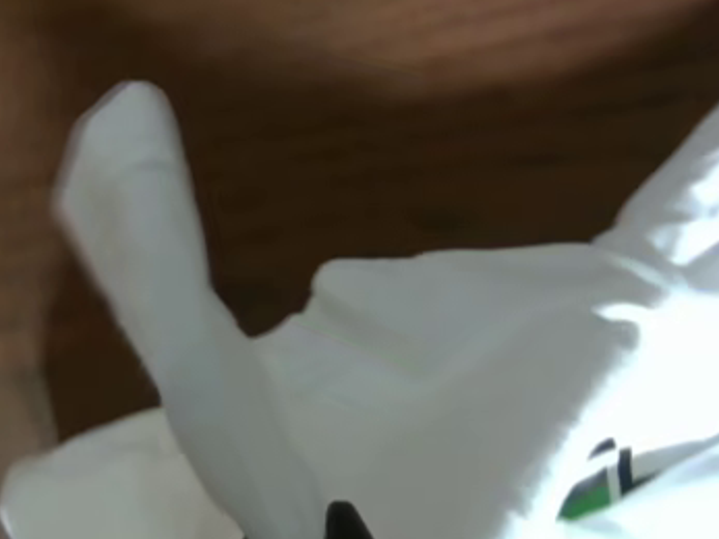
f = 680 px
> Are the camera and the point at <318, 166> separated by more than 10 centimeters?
yes
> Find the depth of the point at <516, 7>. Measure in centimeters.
26.6 centimeters
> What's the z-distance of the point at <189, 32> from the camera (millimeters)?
237 millimeters
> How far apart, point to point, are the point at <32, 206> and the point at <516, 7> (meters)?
0.194 meters
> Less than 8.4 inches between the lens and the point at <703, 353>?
no
